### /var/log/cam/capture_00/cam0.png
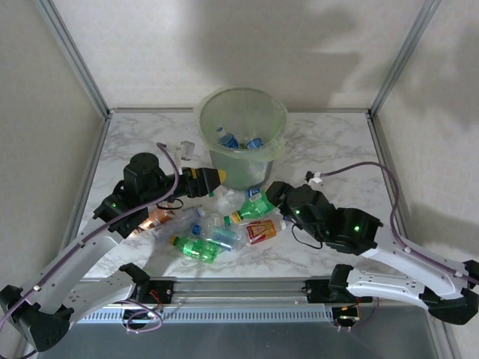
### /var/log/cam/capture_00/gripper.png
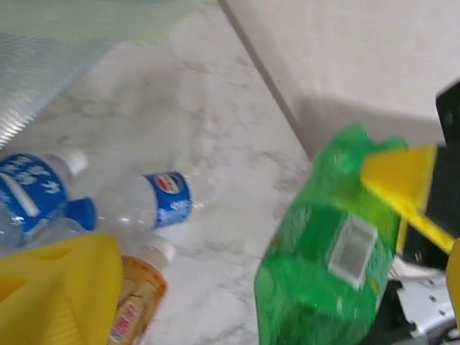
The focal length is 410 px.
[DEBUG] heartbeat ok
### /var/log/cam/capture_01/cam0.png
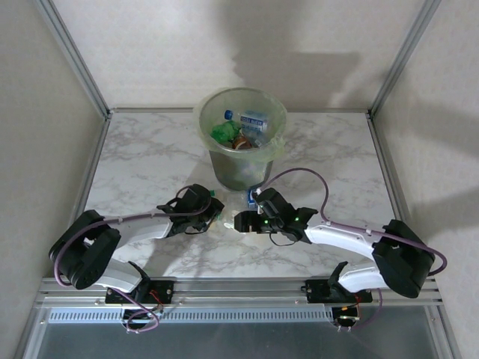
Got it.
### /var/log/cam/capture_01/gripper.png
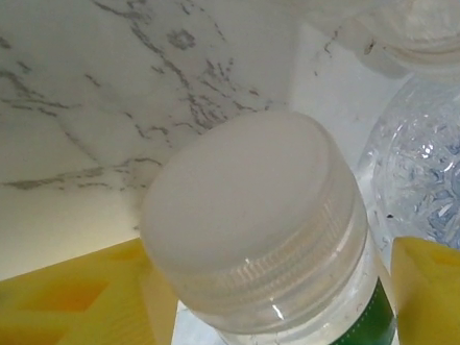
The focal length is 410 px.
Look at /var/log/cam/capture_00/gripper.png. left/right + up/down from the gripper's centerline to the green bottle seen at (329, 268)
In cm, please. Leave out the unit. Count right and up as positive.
2.0, -7.3
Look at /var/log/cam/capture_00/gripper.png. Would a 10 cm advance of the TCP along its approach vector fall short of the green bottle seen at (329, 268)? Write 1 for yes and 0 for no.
0
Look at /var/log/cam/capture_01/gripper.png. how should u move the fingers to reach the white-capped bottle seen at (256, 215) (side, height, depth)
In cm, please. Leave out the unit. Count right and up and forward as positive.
-0.5, 2.6, -1.5
